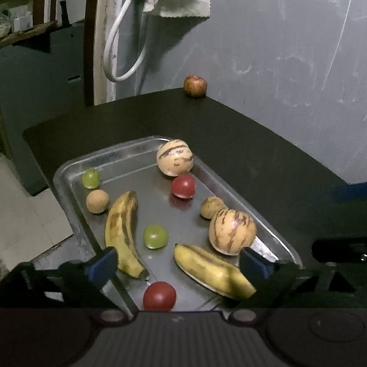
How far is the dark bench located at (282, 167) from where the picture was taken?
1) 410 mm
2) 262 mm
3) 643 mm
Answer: 1
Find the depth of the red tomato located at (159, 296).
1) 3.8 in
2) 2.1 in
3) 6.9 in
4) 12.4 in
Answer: 3
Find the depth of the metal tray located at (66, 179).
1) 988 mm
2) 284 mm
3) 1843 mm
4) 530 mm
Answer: 2
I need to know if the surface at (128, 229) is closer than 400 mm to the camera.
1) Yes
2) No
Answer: 1
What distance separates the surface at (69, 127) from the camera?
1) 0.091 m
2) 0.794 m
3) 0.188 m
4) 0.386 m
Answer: 4
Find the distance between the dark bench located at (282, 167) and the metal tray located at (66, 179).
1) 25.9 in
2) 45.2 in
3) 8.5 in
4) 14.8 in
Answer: 4
